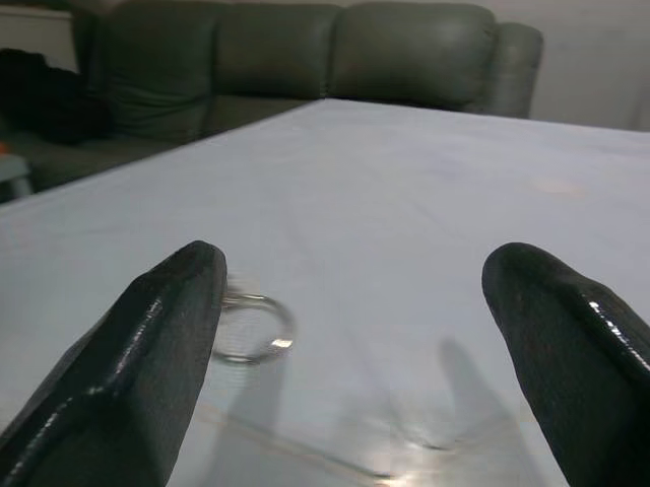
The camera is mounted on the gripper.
The 3D distance between the spot at (x=320, y=467) and the spot at (x=183, y=344) comes to 0.084 m.
Measured from the camera, the spot at (x=426, y=299) is 0.217 m away.
The spot at (x=278, y=393) appears at a camera distance of 0.158 m.
The estimated distance from the spot at (x=190, y=388) to the spot at (x=388, y=292) is 0.154 m.
Checking the spot at (x=190, y=388) against the spot at (x=388, y=292), the one with less depth is the spot at (x=190, y=388).
As for the spot at (x=183, y=344) and the spot at (x=320, y=467), the farther away is the spot at (x=320, y=467).
Along the camera's viewing axis, the spot at (x=560, y=284) is 0.075 m out.
The distance separating the spot at (x=278, y=393) and the spot at (x=560, y=284) is roughly 0.115 m.
